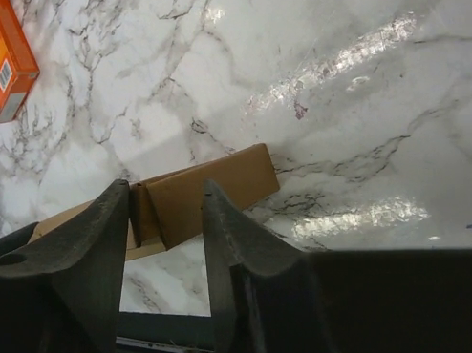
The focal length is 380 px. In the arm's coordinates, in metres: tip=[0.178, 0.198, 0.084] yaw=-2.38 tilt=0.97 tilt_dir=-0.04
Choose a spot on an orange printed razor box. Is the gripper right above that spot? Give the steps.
Orange printed razor box: at (2, 61)
Going straight down, the gripper lands at: (166, 189)
Offset right in the picture ≈ -0.283 m
Offset up in the picture ≈ 0.046 m
Picture right, in the arm's axes = (cos(yaw), sin(yaw)) = (cos(-2.38), sin(-2.38)) = (-0.724, -0.690)
Picture up, in the arm's axes = (-sin(yaw), cos(yaw)) = (0.690, -0.724)
Move = offset right × picture right + offset up × picture up = -0.283 × (-0.724, -0.690) + 0.046 × (0.690, -0.724) = (0.237, 0.162) m
New position = tip + move = (0.178, 0.198) + (0.237, 0.162) = (0.415, 0.360) m
Distance to move = √(0.237² + 0.162²) = 0.287 m
Lined up (within 0.02 m)? 0.287 ≥ 0.02, so no
